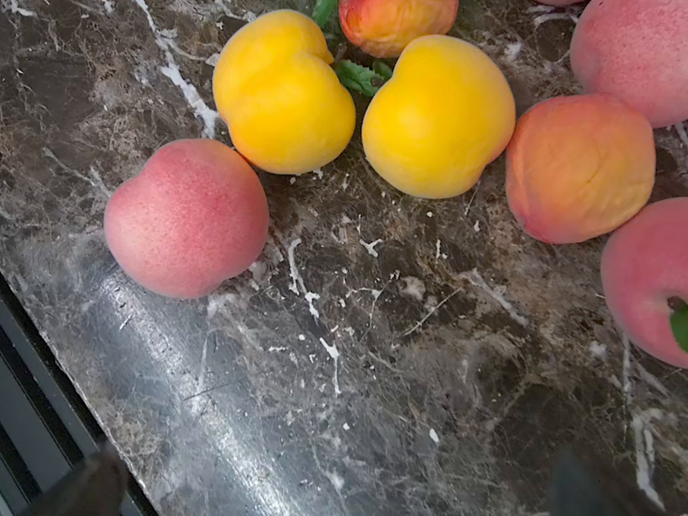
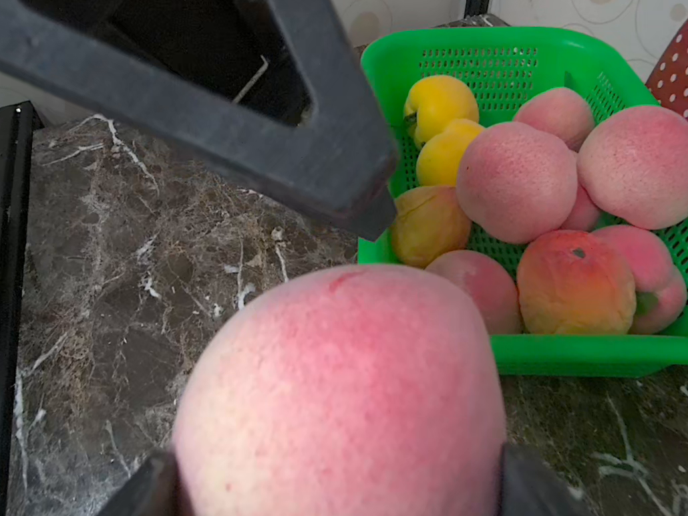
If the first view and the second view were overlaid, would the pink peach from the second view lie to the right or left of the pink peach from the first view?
Right.

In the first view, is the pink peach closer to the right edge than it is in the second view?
No.

